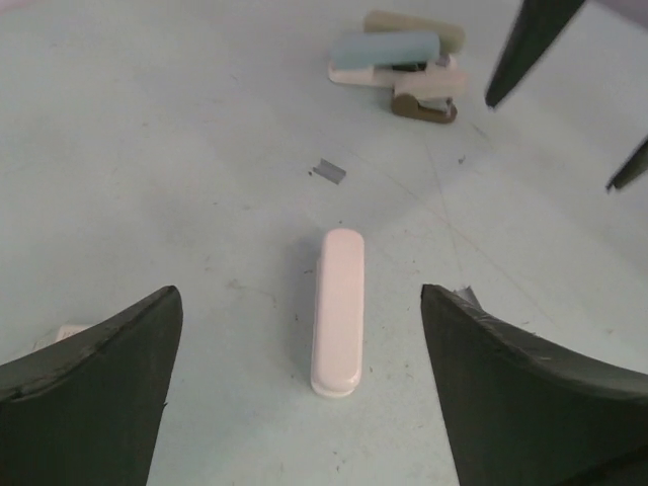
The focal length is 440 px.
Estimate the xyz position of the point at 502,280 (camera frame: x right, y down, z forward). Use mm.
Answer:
(138, 29, 342)

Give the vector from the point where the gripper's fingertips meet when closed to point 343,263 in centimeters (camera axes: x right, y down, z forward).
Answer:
(2.0, -0.5, 13.6)

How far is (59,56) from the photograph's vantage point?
434 millimetres

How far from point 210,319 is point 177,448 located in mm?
84

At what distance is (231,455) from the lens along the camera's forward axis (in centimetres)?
25.8

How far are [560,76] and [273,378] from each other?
0.453 metres

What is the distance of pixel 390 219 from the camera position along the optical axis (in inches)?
14.32

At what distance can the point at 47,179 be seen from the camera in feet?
1.154

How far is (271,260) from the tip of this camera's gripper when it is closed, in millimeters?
185

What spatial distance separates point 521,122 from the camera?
44.4 centimetres

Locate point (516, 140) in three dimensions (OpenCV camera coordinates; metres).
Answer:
(0.187, -0.100, 0.429)

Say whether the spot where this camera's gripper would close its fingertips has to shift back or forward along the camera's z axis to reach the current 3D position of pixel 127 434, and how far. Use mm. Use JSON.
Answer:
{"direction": "back", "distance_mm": 49}

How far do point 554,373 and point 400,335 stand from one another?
23.8 cm

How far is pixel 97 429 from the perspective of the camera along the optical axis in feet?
0.283

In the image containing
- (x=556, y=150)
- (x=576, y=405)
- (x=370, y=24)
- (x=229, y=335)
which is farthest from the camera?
(x=370, y=24)

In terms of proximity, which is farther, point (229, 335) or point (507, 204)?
point (507, 204)

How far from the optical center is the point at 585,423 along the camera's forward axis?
0.064 metres

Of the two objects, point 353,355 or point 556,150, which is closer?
point 353,355

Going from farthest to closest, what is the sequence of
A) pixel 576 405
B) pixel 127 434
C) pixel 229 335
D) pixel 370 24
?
pixel 370 24 > pixel 229 335 > pixel 127 434 > pixel 576 405

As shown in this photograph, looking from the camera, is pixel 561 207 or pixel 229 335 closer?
pixel 229 335

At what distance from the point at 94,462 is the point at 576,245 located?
0.383 m

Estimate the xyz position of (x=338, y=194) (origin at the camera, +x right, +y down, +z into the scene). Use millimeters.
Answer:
(12, -41, 372)

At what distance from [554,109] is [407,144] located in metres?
0.173

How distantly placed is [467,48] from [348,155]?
22.9 centimetres

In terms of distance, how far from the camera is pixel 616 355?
318 millimetres

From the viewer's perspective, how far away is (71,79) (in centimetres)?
41.8

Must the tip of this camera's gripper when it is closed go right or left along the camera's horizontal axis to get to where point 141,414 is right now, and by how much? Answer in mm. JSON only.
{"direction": "left", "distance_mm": 39}
